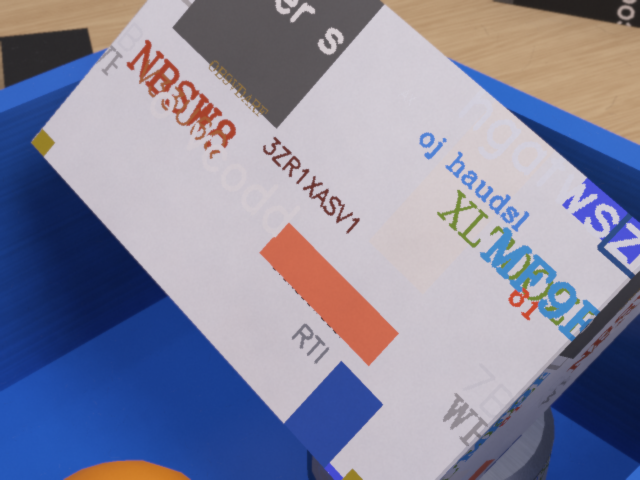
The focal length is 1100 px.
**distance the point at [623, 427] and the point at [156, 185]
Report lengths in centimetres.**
19.6

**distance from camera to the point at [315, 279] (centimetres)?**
30.7

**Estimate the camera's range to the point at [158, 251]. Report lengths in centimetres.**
32.6

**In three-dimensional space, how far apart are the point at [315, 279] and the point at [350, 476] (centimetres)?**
5.4

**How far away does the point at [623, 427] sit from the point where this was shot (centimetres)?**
40.4

